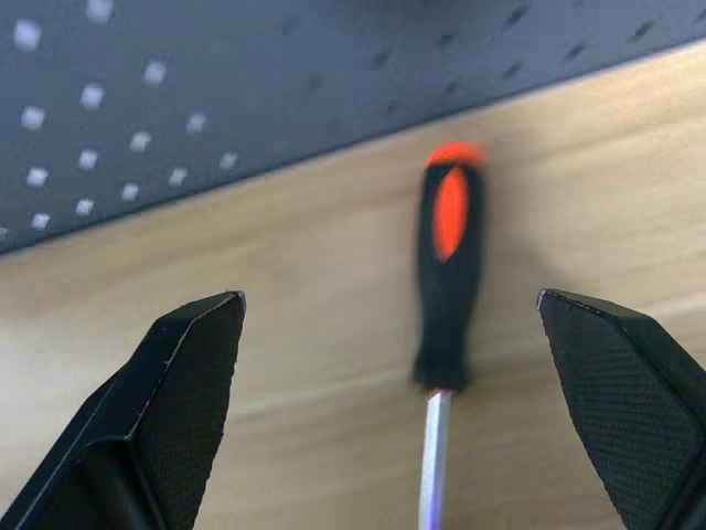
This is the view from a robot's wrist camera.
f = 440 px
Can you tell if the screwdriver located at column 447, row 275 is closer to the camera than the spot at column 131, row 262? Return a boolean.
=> true
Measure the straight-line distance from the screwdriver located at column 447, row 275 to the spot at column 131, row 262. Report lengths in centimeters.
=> Roughly 13.6 centimeters in a straight line.
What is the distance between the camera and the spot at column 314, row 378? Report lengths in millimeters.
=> Close to 149 millimeters.
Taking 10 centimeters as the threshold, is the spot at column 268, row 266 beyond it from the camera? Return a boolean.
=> true
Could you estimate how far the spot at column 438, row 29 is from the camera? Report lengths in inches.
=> The camera is 5.4 inches from the spot at column 438, row 29.
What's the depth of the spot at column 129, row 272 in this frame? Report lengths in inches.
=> It's about 7.4 inches away.
